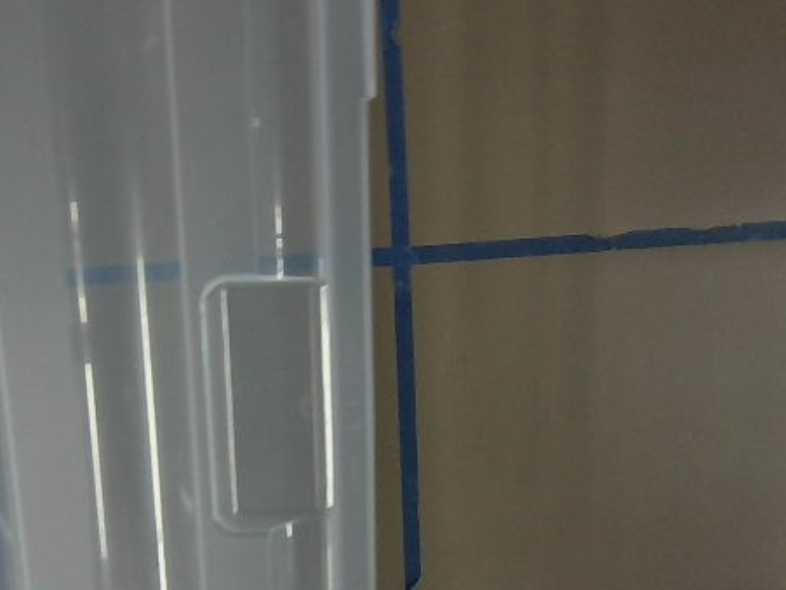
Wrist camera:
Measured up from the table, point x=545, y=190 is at 0.0 centimetres.
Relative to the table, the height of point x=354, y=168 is 18.9 centimetres.
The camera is 44.4 centimetres above the table.
